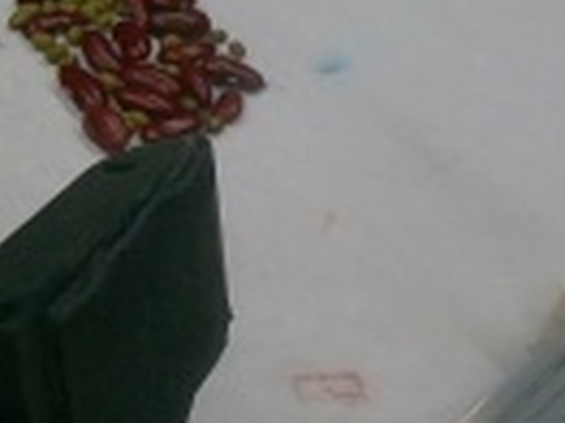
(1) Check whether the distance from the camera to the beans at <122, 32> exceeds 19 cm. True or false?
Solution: True.
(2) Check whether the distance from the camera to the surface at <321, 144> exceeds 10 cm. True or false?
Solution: True.
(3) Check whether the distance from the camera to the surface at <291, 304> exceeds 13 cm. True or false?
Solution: True.
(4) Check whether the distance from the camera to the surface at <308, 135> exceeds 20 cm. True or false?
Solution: True.
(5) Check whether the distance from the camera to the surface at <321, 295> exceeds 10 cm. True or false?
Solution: True.
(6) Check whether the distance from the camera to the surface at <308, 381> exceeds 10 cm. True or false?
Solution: True.
